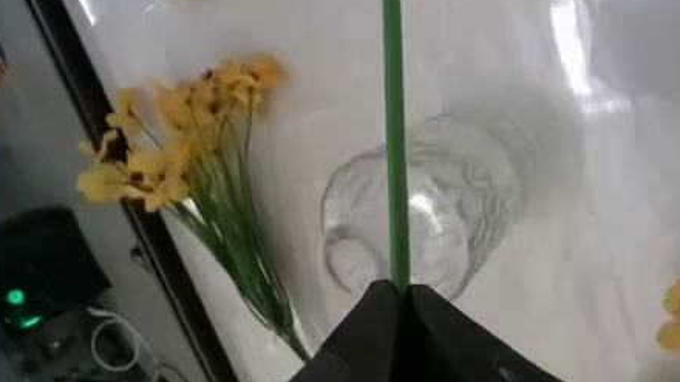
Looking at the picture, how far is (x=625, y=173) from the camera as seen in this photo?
0.206 metres

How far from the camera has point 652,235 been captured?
8.12 inches

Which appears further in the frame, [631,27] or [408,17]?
[408,17]

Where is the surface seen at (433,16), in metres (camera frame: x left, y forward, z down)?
(-0.043, 0.233, -0.080)

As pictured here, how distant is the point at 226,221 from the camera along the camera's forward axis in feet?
1.107

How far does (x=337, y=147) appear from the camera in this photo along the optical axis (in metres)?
0.292

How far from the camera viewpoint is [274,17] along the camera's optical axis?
0.287 meters

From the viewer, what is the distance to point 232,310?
413 millimetres

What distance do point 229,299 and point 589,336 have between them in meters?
0.276

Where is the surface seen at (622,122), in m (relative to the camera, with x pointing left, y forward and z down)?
(-0.114, 0.200, -0.028)

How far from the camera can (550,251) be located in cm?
23.5

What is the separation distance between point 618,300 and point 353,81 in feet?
0.557

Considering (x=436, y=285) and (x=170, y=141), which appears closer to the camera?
(x=436, y=285)

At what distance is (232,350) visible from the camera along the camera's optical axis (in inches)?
17.08

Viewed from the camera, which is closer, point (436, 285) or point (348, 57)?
point (436, 285)

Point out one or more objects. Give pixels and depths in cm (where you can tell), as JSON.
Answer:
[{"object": "vase", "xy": [421, 226], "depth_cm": 16.4}, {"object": "green stem", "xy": [393, 126]}]

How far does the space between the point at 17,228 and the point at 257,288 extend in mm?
2348
